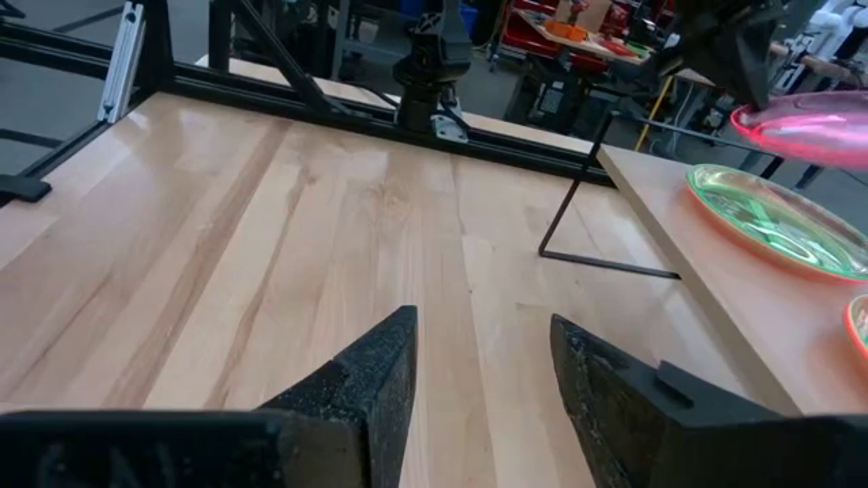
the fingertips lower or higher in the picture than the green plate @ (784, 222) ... lower
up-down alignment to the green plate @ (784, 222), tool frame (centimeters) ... 5.5 down
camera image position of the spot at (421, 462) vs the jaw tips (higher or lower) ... lower
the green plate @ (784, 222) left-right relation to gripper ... right
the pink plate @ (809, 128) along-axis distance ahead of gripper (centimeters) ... 24.5
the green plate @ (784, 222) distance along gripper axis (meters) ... 0.253
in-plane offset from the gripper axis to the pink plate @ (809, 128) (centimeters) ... 27.5 right and 2.4 up
